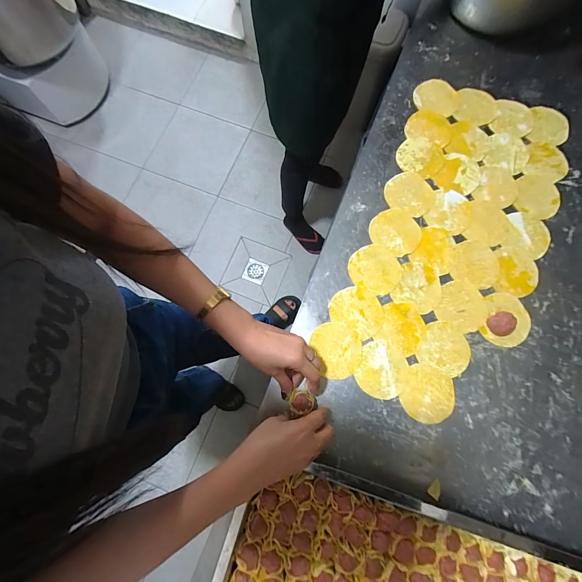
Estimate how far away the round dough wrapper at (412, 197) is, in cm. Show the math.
Edge pixels: (383, 195), (435, 195)
Physical span ≈ 8.9 cm
Apparent span = 435 - 383 = 52 px
Focal length ≈ 310 px
Depth = focal length · physical span / apparent span = 310 · 8.9 / 52 = 53.1 cm
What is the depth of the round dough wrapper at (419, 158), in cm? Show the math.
Edge pixels: (395, 157), (444, 157)
Physical span ≈ 8.8 cm
Apparent span = 444 - 395 = 49 px
Depth = focal length · physical span / apparent span = 310 · 8.8 / 49 = 55.7 cm
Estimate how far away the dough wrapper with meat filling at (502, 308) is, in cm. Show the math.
Edge pixels: (503, 292), (503, 347)
Physical span ≈ 8.5 cm
Apparent span = 347 - 292 = 55 px
Depth = focal length · physical span / apparent span = 310 · 8.5 / 55 = 47.9 cm
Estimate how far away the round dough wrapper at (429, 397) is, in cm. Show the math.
Edge pixels: (426, 365), (426, 424)
Physical span ≈ 8.6 cm
Apparent span = 424 - 365 = 59 px
Depth = focal length · physical span / apparent span = 310 · 8.6 / 59 = 45.2 cm
